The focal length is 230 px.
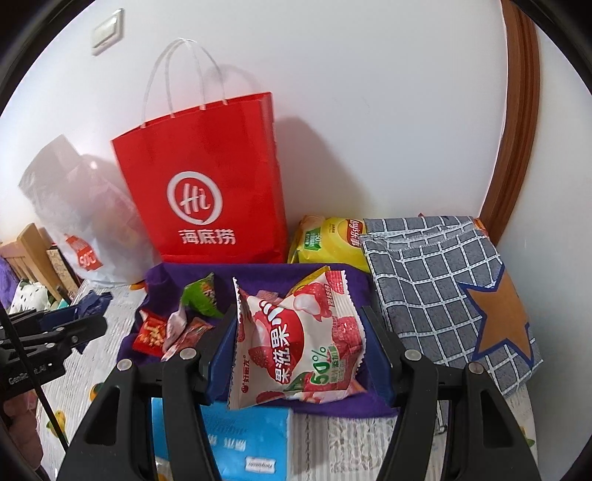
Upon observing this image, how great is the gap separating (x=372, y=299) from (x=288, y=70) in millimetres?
370

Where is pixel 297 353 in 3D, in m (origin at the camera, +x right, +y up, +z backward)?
(-0.001, -0.045, -0.094)

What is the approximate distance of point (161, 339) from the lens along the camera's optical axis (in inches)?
10.39

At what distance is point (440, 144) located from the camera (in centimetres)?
33.2

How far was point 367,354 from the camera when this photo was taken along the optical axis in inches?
3.60

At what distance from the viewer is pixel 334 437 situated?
0.192 m

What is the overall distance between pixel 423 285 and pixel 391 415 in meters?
0.195

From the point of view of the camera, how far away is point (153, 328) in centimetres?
26.4

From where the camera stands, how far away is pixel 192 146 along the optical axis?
227 mm

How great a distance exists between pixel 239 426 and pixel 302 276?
0.766ft

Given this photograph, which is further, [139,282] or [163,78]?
[139,282]

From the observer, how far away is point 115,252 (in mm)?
301

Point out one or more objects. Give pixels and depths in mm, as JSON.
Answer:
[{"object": "strawberry packet", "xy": [300, 340], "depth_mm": 96}, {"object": "purple cloth", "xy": [360, 285], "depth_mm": 314}]

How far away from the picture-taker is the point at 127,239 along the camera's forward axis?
1.036 feet

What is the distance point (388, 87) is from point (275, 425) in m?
0.468

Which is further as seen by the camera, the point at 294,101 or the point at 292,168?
the point at 292,168

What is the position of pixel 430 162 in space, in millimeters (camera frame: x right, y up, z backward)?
(246, 169, -356)

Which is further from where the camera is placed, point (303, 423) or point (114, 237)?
point (114, 237)
